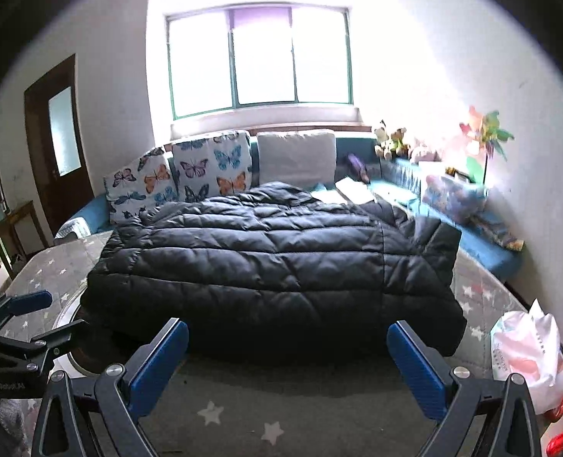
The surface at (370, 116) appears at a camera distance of 2.422 m.
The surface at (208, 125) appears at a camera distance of 2.430 m.
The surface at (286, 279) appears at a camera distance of 0.205 m.
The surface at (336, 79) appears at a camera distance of 2.603 m.
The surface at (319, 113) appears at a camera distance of 2.592 m.
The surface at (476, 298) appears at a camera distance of 0.244 m.
